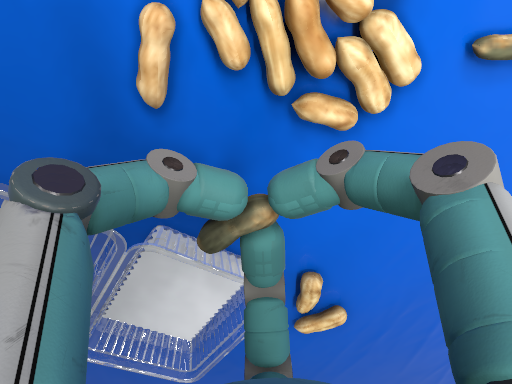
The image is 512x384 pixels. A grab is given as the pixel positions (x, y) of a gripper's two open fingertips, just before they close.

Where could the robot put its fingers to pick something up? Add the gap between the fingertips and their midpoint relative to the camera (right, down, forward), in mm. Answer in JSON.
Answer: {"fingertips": [[293, 331], [350, 298]], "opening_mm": 76, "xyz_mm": [67, 128, 341]}

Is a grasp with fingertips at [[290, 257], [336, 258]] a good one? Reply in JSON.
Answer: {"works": false, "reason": "misses"}

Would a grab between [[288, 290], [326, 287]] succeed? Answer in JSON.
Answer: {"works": true}

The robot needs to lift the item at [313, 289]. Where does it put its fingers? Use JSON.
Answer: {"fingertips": [[286, 288], [329, 287]]}

